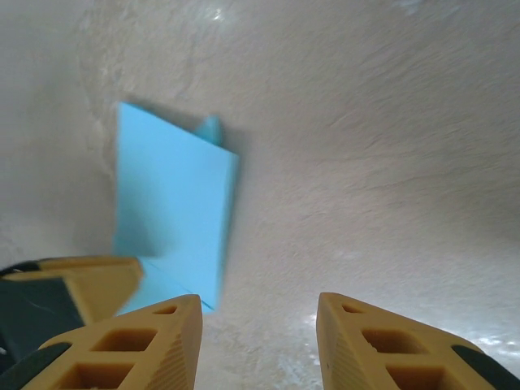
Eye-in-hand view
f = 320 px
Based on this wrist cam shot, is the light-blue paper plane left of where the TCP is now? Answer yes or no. yes
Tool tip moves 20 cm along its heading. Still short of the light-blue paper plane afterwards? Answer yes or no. no
